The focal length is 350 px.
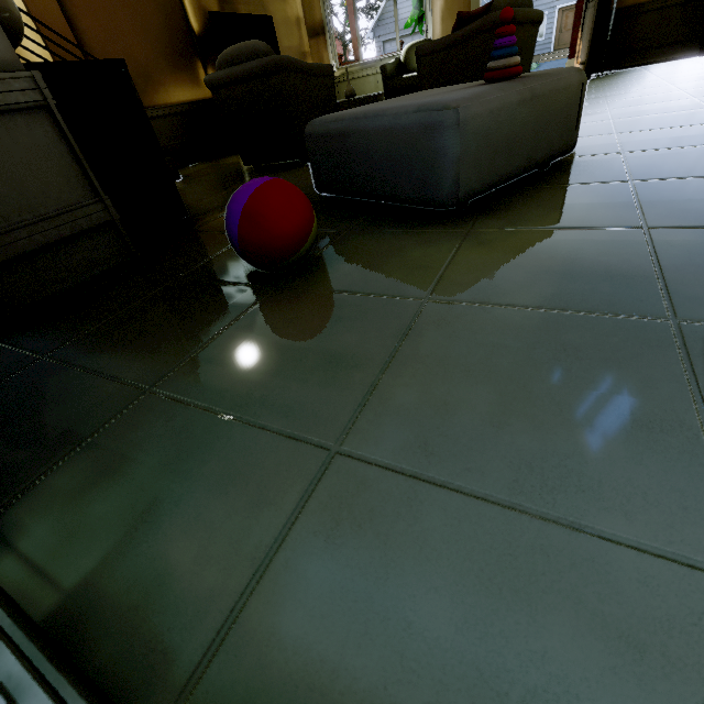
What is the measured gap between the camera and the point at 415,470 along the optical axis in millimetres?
529

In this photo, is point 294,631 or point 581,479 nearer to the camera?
point 294,631

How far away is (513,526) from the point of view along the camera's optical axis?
1.45ft

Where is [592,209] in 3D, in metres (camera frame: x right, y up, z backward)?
(0.82, 0.49, -1.21)

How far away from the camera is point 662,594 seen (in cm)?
36

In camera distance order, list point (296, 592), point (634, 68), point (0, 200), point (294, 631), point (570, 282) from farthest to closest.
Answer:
1. point (634, 68)
2. point (0, 200)
3. point (570, 282)
4. point (296, 592)
5. point (294, 631)

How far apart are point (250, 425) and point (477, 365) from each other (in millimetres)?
452

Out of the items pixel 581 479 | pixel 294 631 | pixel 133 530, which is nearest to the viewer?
pixel 294 631

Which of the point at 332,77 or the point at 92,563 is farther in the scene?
the point at 332,77

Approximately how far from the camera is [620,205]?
1.19 meters

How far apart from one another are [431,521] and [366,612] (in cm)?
13

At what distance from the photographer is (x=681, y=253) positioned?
2.90 ft

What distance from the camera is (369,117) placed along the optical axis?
1.41 meters

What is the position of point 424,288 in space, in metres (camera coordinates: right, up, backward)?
(0.20, 0.17, -0.97)

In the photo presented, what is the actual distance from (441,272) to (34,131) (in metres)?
1.49

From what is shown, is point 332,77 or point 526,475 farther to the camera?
point 332,77

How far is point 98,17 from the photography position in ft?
12.5

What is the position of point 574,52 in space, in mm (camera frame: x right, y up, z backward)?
(4133, 5562, -6531)

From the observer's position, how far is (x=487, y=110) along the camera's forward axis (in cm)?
122

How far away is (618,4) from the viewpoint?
4.82 meters

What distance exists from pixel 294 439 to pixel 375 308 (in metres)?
0.44

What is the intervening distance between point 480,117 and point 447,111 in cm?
14

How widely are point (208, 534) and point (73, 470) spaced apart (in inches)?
13.6
